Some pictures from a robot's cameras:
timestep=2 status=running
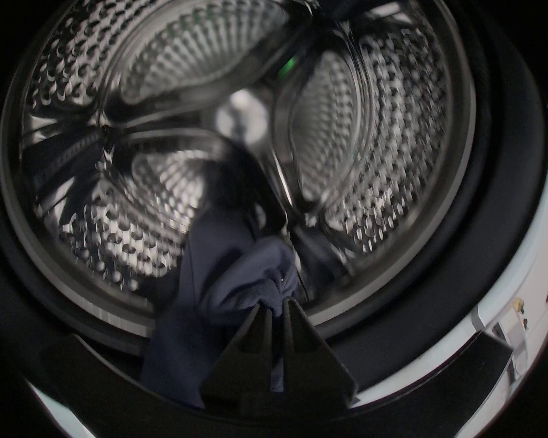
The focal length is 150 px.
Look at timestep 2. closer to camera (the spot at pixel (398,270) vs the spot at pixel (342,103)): the spot at pixel (398,270)
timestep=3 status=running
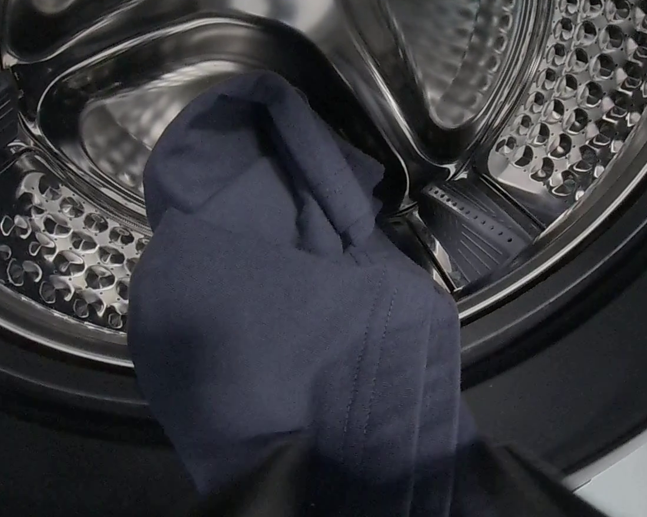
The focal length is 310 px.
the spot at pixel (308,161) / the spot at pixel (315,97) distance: 15.5 centimeters
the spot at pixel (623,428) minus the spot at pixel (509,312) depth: -5.4 centimeters
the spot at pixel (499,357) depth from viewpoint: 10.3 centimeters
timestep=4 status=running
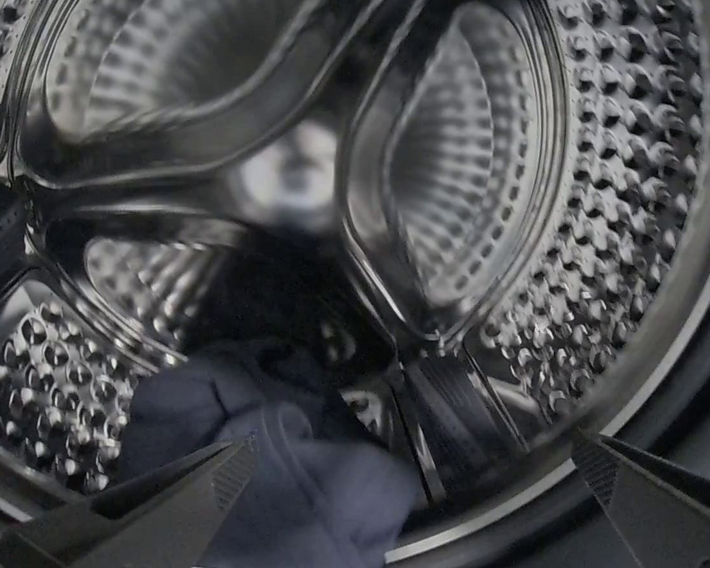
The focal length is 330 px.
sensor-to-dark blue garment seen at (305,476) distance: 16.0 centimeters
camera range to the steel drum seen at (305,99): 21.2 centimeters
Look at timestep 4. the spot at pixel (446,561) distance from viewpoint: 14.2 centimeters
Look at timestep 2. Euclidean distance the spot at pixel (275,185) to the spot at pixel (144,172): 24.1 centimeters
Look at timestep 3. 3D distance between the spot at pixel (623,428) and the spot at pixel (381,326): 9.0 centimeters
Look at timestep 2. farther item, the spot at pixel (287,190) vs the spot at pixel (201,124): the spot at pixel (287,190)
